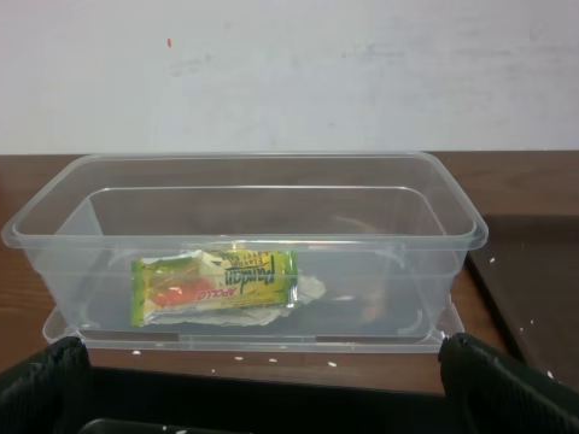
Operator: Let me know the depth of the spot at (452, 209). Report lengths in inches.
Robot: 11.2 inches
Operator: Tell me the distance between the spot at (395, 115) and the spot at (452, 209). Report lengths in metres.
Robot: 0.342 metres
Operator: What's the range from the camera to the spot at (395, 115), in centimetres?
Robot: 59.3 centimetres
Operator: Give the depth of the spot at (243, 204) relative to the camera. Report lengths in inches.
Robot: 15.1 inches
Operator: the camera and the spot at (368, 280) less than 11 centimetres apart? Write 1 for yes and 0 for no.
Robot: 0
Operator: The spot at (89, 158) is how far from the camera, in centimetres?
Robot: 34.0 centimetres
